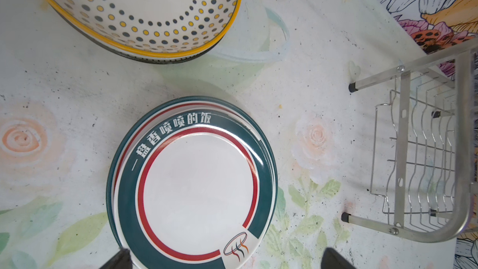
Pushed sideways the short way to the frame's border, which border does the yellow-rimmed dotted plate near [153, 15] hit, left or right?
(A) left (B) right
(A)
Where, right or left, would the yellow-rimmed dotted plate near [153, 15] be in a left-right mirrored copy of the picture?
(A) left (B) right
(B)
